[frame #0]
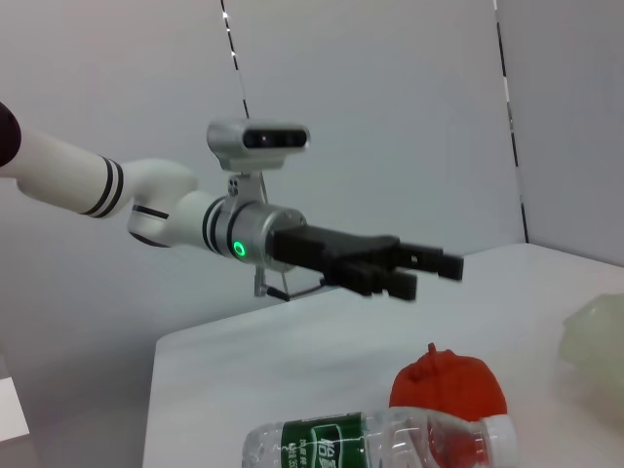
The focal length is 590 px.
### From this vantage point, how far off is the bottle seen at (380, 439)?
37.6 cm

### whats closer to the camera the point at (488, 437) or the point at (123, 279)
the point at (488, 437)

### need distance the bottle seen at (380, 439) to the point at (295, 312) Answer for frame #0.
47.8 cm

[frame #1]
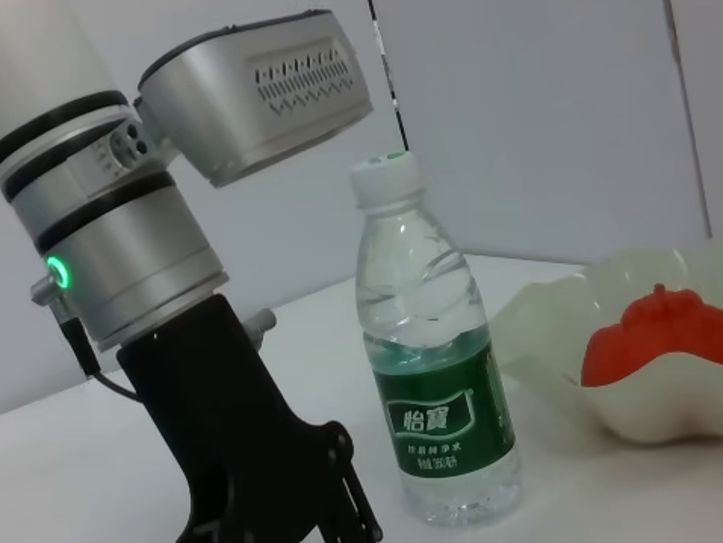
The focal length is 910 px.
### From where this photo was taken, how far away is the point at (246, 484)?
31.7 cm

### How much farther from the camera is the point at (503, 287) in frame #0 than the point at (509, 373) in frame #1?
28.4 cm

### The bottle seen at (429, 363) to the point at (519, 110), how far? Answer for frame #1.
45.9 cm

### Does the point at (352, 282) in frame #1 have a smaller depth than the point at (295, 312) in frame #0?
no

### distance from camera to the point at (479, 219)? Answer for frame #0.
94.9 cm

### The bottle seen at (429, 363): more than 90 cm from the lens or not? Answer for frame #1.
no

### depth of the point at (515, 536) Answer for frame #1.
42.1 cm

